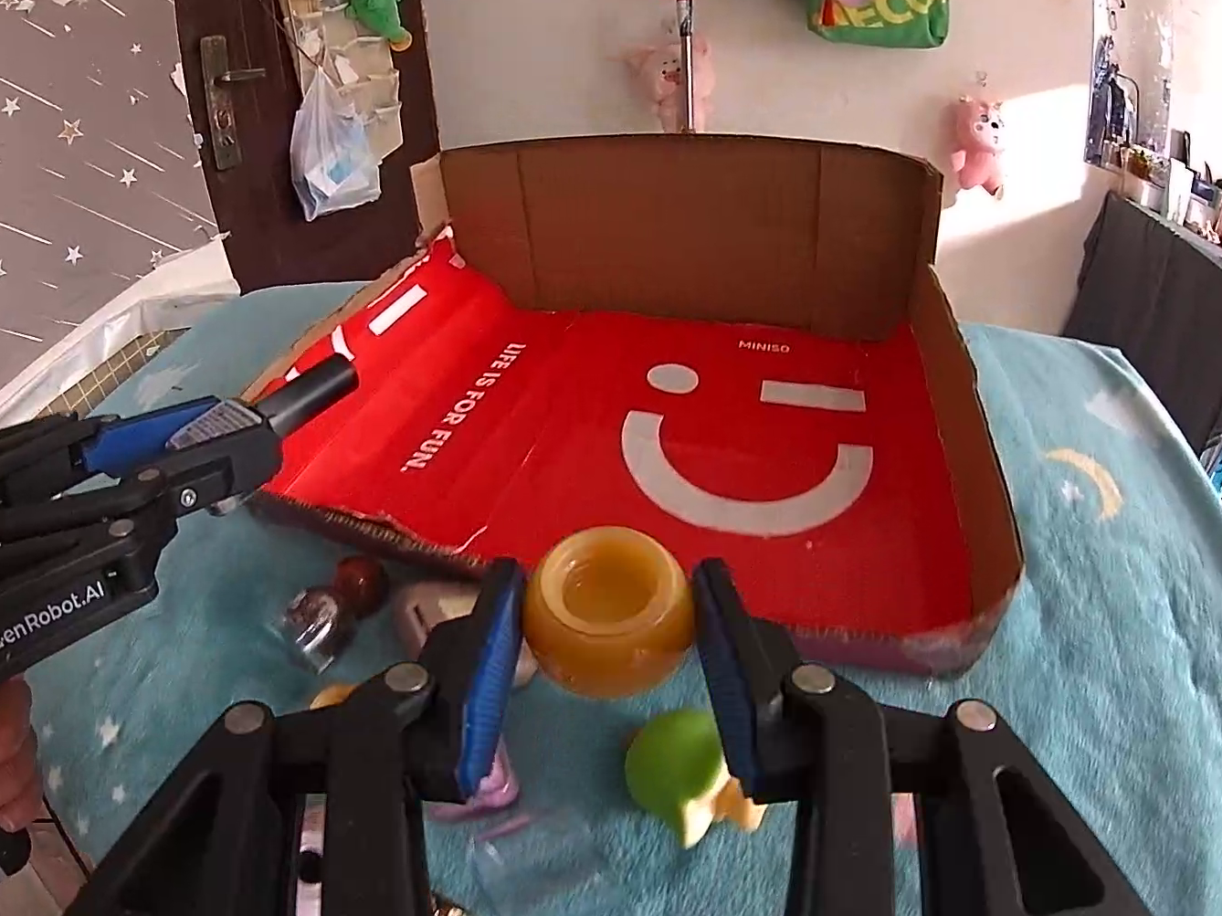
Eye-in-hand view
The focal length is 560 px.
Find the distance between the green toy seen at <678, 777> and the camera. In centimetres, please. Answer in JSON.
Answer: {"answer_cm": 14.2}
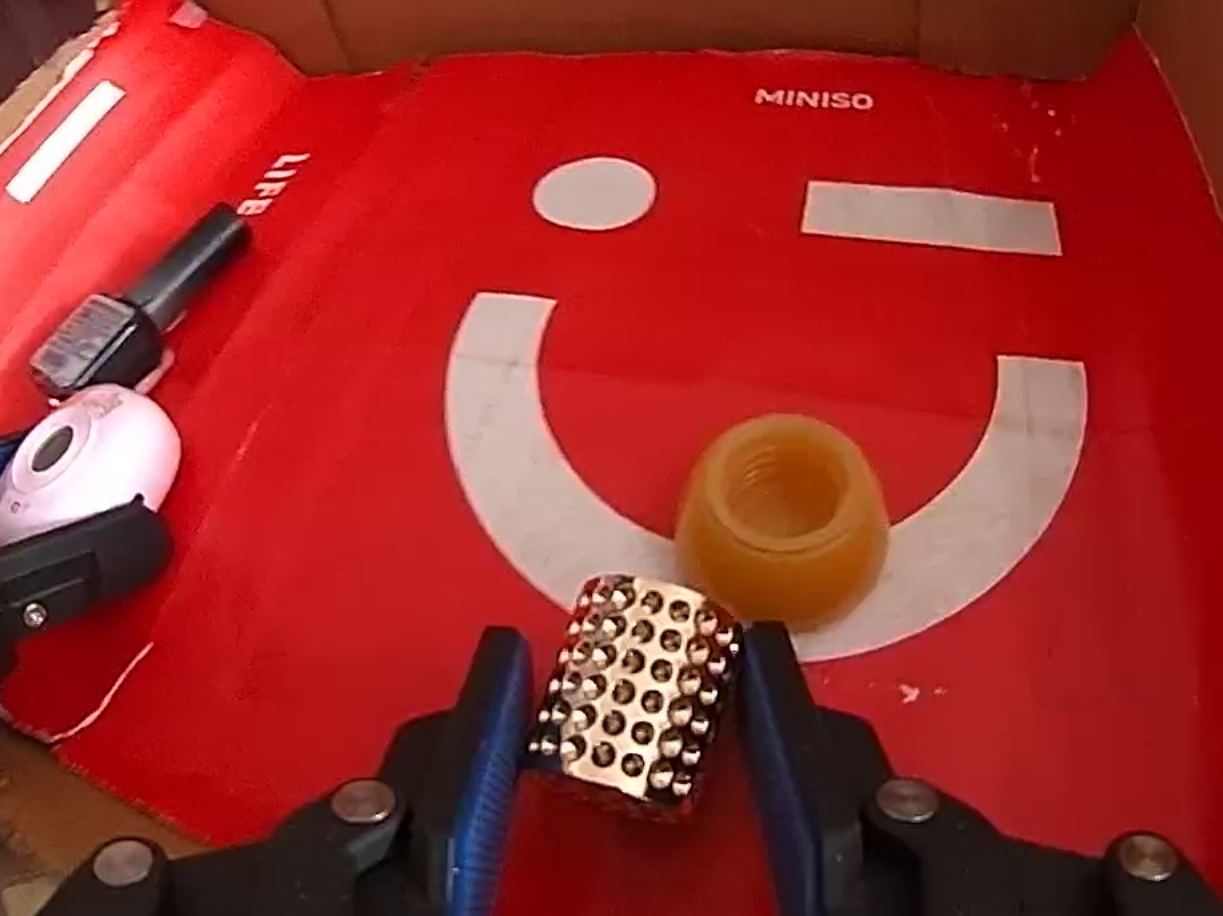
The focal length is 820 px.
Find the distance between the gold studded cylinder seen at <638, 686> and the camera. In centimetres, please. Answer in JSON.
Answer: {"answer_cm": 10.6}
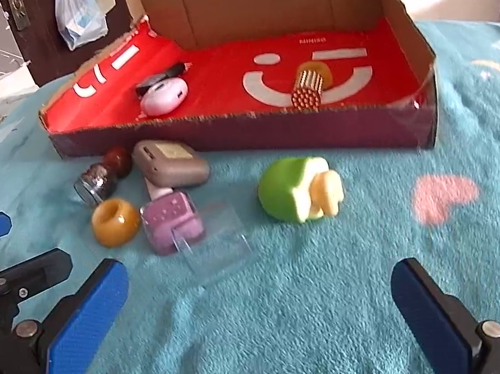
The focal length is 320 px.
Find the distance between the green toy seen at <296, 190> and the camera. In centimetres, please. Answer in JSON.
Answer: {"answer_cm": 17.0}
